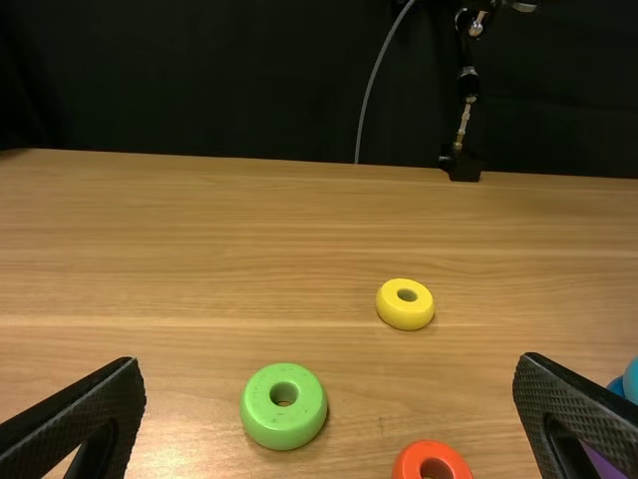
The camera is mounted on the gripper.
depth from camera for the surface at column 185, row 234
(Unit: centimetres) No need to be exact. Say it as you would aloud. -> Forty-one centimetres.
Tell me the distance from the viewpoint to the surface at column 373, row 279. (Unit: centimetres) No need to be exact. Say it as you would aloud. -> Thirty-seven centimetres.
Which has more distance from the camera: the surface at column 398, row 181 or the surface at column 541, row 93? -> The surface at column 541, row 93.
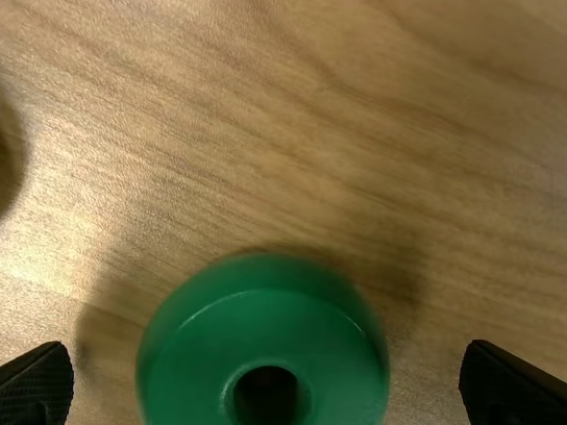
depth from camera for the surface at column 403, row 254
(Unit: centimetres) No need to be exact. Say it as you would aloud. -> Ten centimetres.
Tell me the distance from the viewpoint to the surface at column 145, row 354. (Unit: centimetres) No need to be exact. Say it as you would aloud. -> Nine centimetres.
